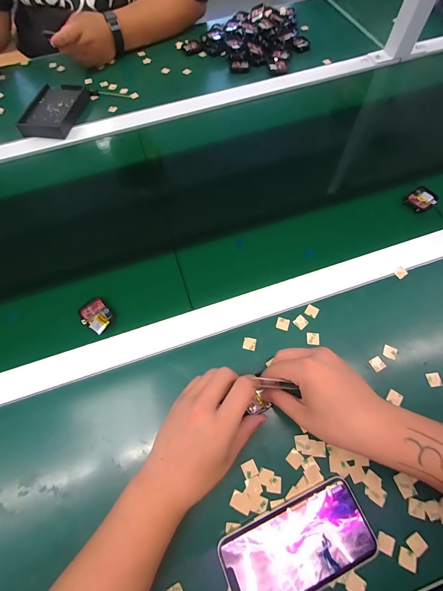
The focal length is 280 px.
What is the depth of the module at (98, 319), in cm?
37.2
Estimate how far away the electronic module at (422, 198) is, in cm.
44.0
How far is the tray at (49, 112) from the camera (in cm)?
55.2
